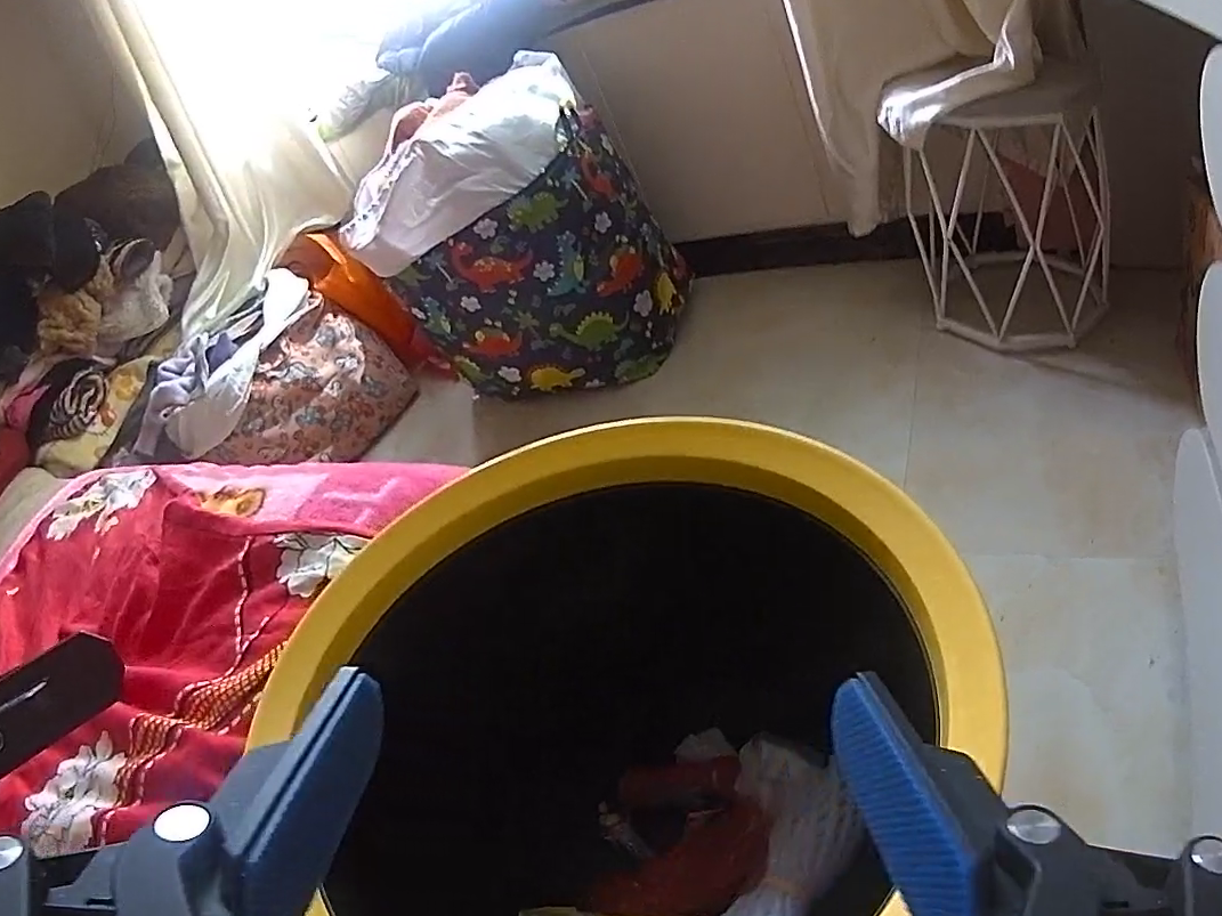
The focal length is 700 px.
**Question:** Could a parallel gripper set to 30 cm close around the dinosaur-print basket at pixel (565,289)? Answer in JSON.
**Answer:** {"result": false}

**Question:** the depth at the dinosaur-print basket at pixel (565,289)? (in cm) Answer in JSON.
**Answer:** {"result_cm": 118.7}

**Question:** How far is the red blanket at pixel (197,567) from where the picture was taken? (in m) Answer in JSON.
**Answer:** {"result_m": 0.407}

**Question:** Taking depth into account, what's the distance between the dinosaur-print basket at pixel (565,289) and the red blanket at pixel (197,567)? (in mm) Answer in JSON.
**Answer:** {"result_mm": 905}

